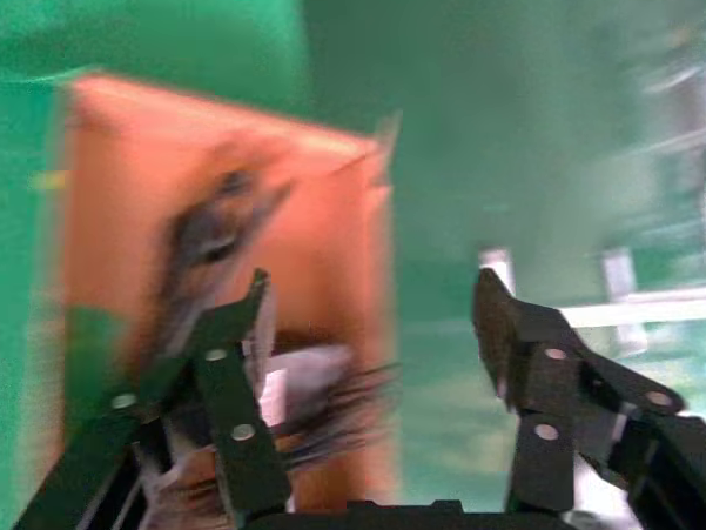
what is distance of the box floor @ (333, 193) to the camera
(Unit: mm) No need to be exact.
Answer:
Estimated at 413 millimetres.
What is the distance between the camera and the mouse @ (309, 370) (mm)? No need to be exact.
Answer:
365 millimetres, roughly.
In this picture, how far from the camera is point (311, 496) (mm)? No need to be exact.
Answer:
Somewhere near 353 millimetres.
Tell me the distance between the mouse @ (309, 370) and point (4, 174). (Unit: mm) No need to be exact.
Answer:
That's roughly 222 millimetres.
Kindly provide the distance between the box floor @ (333, 193) and point (76, 152). (Unit: mm) No need to be exact.
Answer:
Estimated: 187 millimetres.
Checking: how far is point (55, 119) from my camera right now (mm)? No need to be exact.
Answer:
It's about 297 millimetres away.
